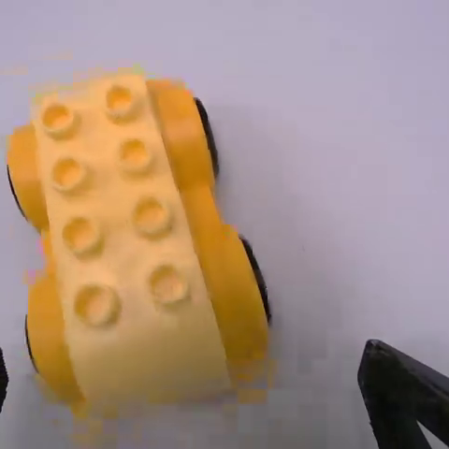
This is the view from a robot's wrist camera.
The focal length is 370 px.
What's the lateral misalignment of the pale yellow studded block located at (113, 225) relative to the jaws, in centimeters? left 1.6 cm
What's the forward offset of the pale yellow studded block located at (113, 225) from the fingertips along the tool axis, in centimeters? 0.5 cm
